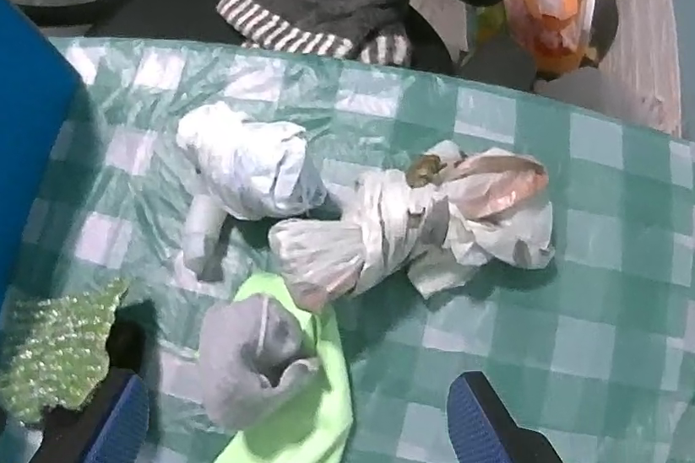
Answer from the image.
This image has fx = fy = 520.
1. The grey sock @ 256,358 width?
5.0 centimetres
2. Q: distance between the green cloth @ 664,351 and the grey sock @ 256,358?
21.9 centimetres
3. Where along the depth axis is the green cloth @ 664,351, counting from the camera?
23.0 centimetres
